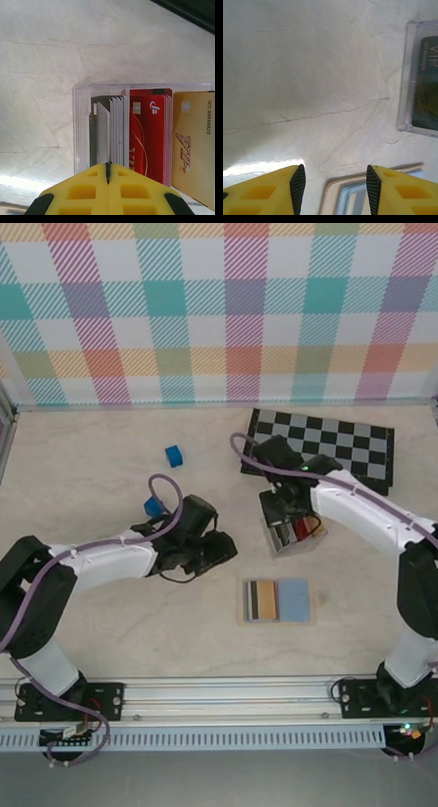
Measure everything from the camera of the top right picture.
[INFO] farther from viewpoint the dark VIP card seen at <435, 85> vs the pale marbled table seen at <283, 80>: the dark VIP card
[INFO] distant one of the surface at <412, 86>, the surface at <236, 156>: the surface at <412, 86>
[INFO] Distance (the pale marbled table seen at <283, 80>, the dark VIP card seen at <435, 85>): 14 cm
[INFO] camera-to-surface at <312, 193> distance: 14 cm
